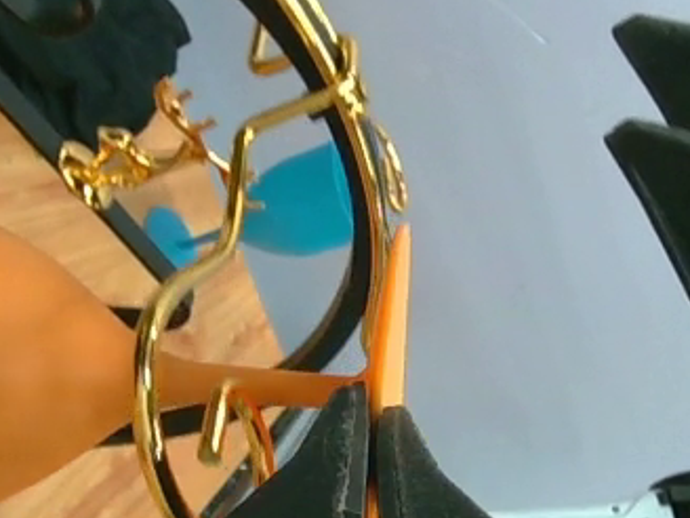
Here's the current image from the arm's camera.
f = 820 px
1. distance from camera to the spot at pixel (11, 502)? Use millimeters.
approximately 446 mm
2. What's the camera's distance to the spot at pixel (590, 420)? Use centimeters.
approximately 83.0 cm
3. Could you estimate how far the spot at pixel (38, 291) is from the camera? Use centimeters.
approximately 18.4 cm
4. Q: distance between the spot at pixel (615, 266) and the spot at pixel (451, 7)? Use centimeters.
approximately 28.9 cm
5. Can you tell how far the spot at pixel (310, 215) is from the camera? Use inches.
approximately 24.7 in
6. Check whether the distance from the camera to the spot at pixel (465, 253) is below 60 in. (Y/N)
Y
